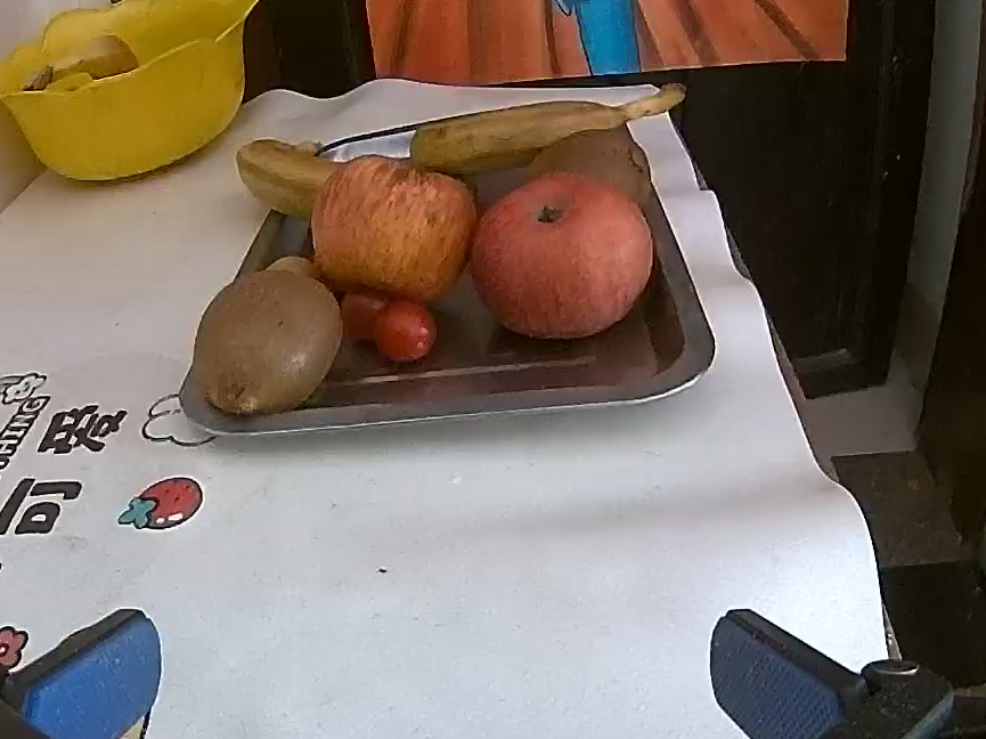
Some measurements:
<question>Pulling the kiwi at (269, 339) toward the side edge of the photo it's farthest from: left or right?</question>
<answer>Right.</answer>
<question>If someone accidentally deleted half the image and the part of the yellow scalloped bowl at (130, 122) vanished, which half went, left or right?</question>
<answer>Left.</answer>
